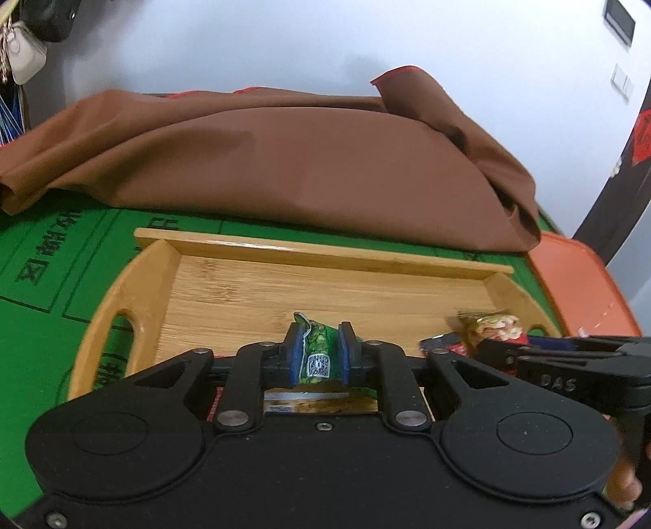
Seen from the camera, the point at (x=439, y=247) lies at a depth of 339 millimeters.
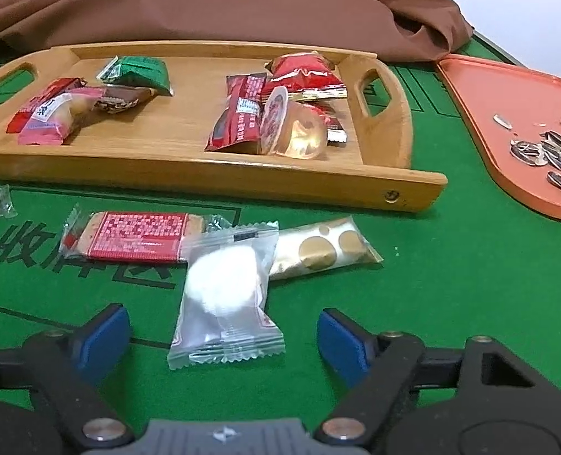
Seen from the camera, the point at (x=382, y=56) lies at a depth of 465 millimeters.
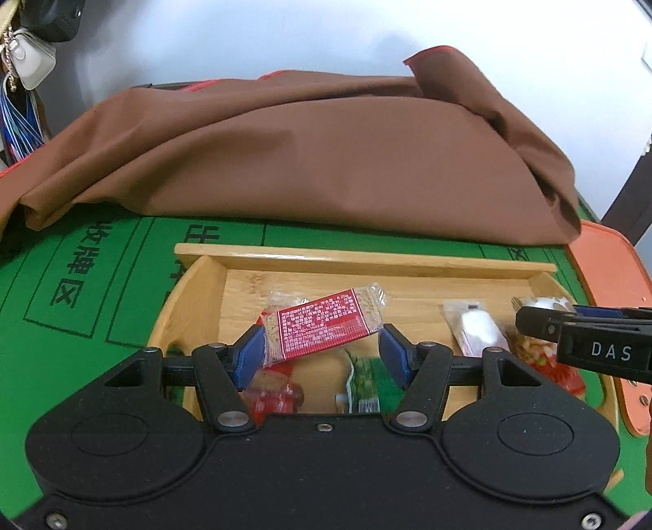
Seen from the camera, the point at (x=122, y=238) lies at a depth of 252 millimeters.
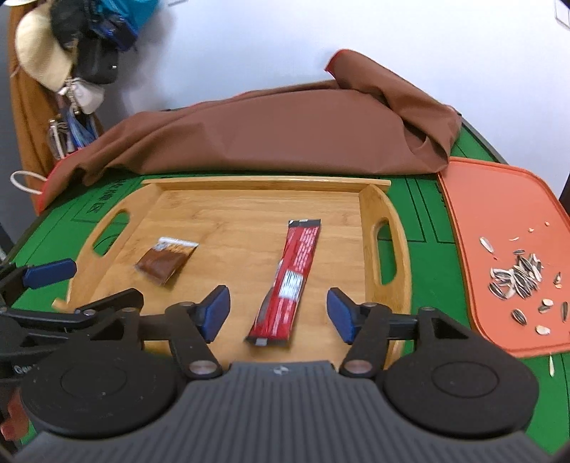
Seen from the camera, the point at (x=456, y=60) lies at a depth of 603 millimeters.
